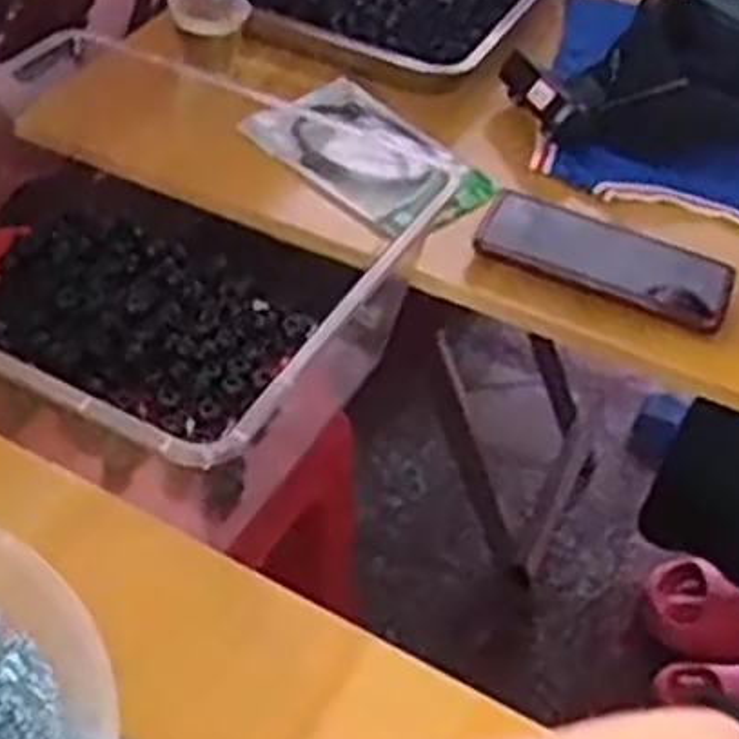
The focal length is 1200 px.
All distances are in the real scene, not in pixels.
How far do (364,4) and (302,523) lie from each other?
0.471 metres

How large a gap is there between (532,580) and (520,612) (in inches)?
1.97

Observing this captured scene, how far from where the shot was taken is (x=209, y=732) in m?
0.536

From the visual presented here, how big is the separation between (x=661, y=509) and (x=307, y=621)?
0.526 metres

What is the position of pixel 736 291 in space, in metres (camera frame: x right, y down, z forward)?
(0.247, -0.054, 0.845)

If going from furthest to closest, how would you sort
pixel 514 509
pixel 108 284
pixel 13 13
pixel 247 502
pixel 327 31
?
1. pixel 514 509
2. pixel 327 31
3. pixel 13 13
4. pixel 108 284
5. pixel 247 502

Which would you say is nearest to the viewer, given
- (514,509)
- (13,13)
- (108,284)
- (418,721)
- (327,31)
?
(418,721)

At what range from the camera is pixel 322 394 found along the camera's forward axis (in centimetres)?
78.4

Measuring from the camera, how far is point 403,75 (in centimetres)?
98.3

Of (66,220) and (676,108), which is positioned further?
(676,108)

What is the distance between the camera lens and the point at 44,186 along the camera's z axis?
2.935ft

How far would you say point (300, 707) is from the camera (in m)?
0.538

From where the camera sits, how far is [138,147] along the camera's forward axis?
0.899 meters

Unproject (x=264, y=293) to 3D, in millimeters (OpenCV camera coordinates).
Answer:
(-72, -52, 817)

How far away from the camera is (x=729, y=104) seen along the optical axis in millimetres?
965

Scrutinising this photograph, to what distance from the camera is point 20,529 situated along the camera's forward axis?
0.580 m

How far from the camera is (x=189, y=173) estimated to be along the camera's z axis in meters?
0.889

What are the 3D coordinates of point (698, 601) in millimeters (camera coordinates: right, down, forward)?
(317, 225, 1233)

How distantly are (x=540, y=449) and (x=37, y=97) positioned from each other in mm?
904

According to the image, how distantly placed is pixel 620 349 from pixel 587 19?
0.449 meters

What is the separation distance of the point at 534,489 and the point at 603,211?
0.535 m

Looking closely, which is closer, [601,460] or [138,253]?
[138,253]

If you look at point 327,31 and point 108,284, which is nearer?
point 108,284
